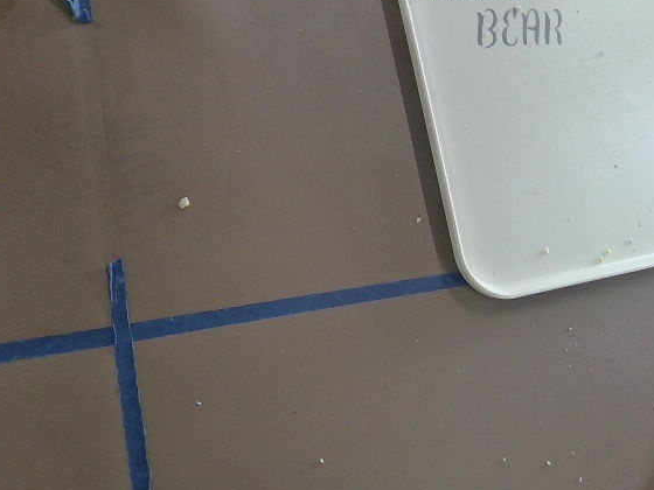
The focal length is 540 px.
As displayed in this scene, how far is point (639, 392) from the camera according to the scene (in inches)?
15.19

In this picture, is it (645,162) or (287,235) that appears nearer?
(287,235)

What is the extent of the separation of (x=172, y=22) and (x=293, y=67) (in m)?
0.076

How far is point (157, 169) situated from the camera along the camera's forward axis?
12.19 inches

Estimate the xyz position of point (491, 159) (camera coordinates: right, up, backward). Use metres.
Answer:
(0.114, 0.060, -0.377)

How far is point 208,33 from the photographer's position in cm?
33.3

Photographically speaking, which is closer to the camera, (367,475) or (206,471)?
(206,471)

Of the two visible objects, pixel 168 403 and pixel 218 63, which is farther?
pixel 218 63

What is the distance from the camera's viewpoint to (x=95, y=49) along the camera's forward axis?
0.311 metres

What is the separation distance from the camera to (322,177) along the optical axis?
0.339 m

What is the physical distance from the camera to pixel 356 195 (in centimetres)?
34.4

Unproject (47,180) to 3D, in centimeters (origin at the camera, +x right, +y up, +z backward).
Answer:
(-14.7, 3.4, -29.2)

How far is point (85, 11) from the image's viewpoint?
1.026ft

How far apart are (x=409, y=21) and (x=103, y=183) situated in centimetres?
22.4

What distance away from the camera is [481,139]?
377mm

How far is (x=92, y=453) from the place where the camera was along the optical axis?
27.6cm

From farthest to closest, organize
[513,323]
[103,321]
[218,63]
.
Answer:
[513,323] → [218,63] → [103,321]

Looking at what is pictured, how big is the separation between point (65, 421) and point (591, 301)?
344 mm

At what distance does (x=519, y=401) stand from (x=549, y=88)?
23.0 cm

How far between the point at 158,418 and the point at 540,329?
0.825ft

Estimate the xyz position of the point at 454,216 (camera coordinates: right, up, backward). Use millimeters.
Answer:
(83, 19, -352)

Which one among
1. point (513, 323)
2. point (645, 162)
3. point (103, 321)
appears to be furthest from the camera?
point (645, 162)

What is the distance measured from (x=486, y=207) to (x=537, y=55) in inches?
5.15
